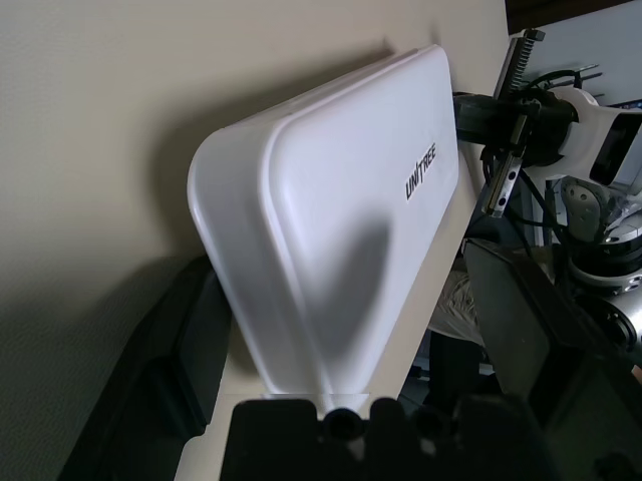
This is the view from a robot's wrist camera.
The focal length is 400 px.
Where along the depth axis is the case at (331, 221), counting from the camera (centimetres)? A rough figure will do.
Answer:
Roughly 11cm.
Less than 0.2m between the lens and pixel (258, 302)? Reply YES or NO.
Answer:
YES.
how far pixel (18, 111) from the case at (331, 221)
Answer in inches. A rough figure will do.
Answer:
Roughly 3in.
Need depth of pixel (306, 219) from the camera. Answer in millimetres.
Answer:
Roughly 101mm.
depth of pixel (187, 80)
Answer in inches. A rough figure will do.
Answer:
Roughly 5in.
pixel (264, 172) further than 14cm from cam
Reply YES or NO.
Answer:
NO.
